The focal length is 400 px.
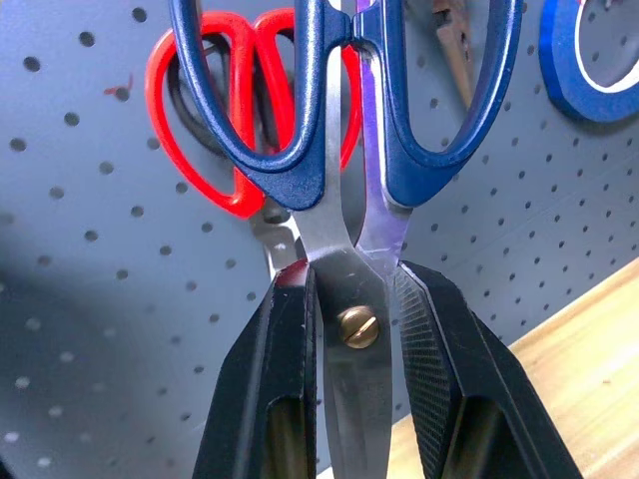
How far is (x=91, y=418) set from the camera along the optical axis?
0.219 metres

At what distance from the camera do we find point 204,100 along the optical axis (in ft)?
0.267

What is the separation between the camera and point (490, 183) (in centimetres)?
25.4

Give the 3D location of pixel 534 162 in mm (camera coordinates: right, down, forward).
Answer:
(147, -56, 260)

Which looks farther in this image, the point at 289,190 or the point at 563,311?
the point at 563,311

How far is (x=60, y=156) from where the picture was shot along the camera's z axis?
0.552 feet

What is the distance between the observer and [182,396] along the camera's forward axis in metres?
0.232

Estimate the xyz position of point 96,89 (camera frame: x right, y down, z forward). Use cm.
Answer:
(-9.2, -6.6, 16.4)

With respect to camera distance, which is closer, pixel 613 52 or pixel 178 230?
pixel 178 230

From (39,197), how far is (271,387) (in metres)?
0.164

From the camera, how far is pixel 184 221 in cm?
19.8

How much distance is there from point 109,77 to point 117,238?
0.072 m

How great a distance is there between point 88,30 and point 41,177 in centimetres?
6.5

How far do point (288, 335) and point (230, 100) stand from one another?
117 mm

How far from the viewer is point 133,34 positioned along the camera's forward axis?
16.2 centimetres

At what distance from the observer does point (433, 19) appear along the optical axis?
204 millimetres

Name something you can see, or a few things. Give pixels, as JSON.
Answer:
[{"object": "scissors", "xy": [344, 190]}]

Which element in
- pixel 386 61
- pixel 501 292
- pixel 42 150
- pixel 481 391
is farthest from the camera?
pixel 501 292
